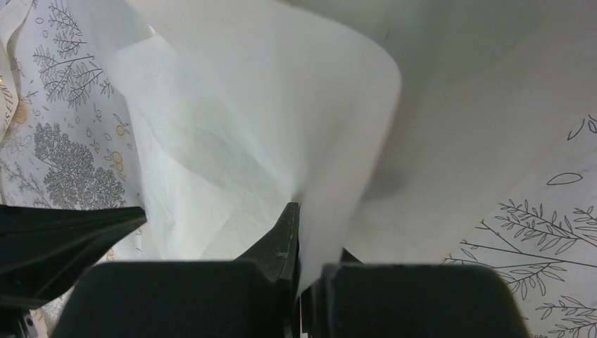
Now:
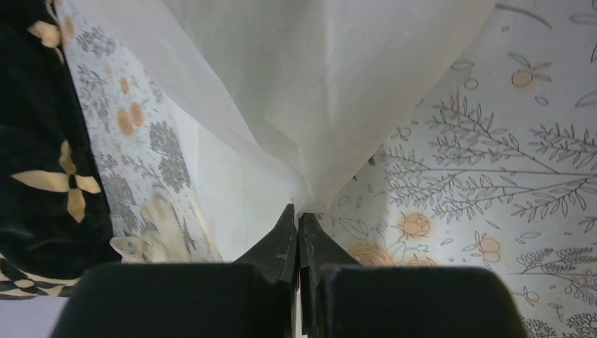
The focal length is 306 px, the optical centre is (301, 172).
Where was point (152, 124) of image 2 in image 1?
[39, 125]
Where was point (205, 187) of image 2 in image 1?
hidden
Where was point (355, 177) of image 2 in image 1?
hidden
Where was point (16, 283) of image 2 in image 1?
out of view
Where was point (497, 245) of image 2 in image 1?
hidden
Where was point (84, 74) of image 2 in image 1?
out of view
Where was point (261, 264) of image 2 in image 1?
on the gripper
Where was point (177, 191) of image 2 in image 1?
hidden
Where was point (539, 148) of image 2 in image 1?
[502, 224]
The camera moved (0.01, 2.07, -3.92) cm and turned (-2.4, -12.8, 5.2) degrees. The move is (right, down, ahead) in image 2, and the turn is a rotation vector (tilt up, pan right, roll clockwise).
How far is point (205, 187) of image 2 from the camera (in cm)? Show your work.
In image 1: hidden, so can't triangulate
Estimated depth ≈ 34.1 cm
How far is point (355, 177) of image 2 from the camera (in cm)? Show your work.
In image 1: hidden, so can't triangulate
Estimated depth ≈ 22.3 cm
